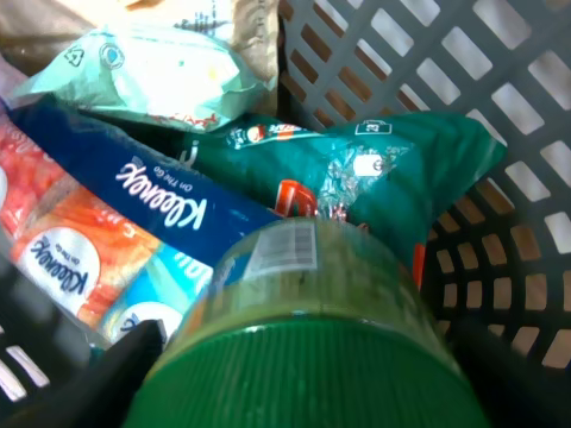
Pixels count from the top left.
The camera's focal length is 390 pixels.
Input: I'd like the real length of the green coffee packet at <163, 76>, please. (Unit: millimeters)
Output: 105 mm
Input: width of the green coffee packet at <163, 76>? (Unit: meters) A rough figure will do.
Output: 0.05 m
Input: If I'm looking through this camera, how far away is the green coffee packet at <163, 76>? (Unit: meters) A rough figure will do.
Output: 0.19 m
